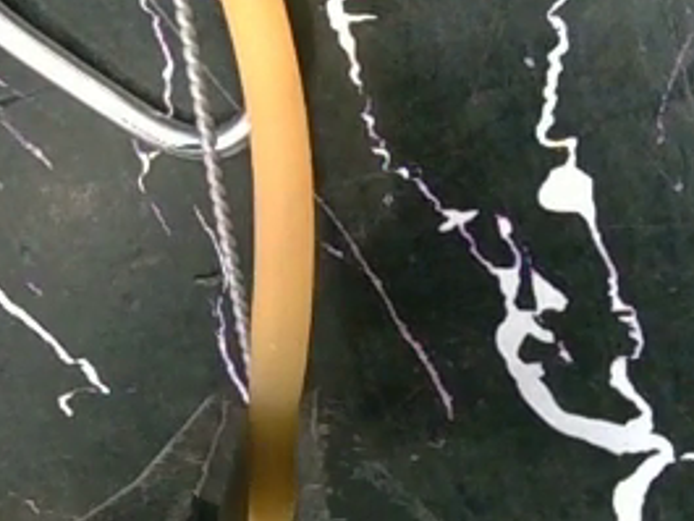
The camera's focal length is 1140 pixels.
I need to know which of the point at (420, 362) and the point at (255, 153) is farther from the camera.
point at (420, 362)
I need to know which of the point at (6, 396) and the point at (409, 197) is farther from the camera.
point at (6, 396)
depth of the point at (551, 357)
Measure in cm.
15.9
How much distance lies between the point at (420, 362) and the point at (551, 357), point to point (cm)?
1.9
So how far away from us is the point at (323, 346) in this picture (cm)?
16.7
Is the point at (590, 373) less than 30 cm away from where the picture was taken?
yes
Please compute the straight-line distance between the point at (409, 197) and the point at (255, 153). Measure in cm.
2.3
